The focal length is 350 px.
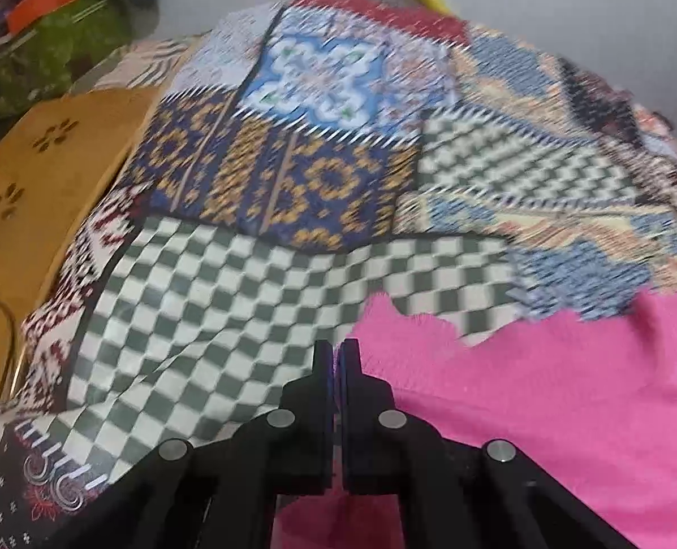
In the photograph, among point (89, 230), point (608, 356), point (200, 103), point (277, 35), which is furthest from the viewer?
point (277, 35)

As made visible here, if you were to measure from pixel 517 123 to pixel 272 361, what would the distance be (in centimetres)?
31.9

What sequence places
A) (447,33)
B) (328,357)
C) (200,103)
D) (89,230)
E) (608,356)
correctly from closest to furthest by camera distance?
(328,357) < (608,356) < (89,230) < (200,103) < (447,33)

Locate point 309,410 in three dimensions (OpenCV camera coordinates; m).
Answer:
(-0.008, 0.037, 0.090)

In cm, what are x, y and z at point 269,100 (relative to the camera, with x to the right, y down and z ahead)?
(-6.7, -16.9, 30.3)

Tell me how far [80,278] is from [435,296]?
233mm

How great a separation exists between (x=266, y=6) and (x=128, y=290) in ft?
1.31

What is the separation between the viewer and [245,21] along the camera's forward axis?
0.34 m

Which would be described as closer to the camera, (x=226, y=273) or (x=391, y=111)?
(x=226, y=273)

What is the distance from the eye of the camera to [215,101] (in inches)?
11.44

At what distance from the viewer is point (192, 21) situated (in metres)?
0.96

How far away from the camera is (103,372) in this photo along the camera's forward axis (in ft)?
0.55

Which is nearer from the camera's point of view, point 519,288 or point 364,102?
point 519,288

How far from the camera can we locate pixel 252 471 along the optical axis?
64 mm

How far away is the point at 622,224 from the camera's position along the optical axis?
0.20m

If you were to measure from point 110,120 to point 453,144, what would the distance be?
1.359 ft

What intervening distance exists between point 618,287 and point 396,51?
324 mm

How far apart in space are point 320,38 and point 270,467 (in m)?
0.40

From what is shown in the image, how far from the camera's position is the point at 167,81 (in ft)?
1.10

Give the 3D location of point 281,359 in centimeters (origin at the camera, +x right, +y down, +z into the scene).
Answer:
(-3.4, 5.0, 19.9)

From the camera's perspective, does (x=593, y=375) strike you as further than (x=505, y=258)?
No

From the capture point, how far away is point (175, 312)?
0.672ft

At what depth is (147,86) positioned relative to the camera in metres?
0.40
